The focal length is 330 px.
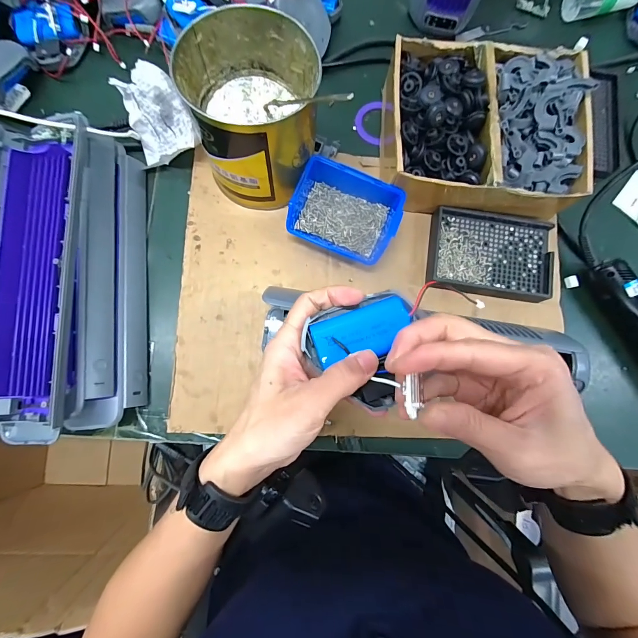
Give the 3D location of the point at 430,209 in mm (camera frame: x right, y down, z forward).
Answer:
(132, -130, 386)

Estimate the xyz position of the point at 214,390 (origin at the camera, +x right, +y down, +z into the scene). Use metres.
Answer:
(-0.110, 0.075, 0.342)

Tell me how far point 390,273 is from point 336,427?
0.183m

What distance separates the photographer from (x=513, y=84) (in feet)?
1.113

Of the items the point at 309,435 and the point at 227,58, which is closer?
the point at 309,435

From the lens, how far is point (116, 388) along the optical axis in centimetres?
31.1

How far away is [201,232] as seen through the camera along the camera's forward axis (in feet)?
1.202

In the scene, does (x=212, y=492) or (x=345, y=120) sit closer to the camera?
(x=212, y=492)

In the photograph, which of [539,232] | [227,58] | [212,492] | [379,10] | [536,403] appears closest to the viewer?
[536,403]

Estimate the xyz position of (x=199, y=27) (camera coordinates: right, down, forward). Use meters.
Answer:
(-0.102, -0.250, 0.280)

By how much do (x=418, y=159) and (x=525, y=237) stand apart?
0.161m

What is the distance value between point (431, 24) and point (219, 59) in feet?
0.972

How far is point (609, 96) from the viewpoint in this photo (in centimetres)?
41.2

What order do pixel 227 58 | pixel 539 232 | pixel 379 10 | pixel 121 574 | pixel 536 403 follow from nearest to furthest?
pixel 536 403
pixel 121 574
pixel 227 58
pixel 539 232
pixel 379 10

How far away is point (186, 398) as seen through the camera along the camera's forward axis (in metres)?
0.337

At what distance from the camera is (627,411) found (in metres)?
0.370

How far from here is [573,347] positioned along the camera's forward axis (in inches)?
11.92

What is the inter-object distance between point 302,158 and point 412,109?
12.1 cm

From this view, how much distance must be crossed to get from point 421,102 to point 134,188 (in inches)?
12.52

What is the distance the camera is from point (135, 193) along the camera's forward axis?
36.0 centimetres

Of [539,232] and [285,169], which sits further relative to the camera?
[539,232]

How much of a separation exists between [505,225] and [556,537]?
30.8cm

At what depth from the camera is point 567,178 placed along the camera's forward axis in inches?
13.41
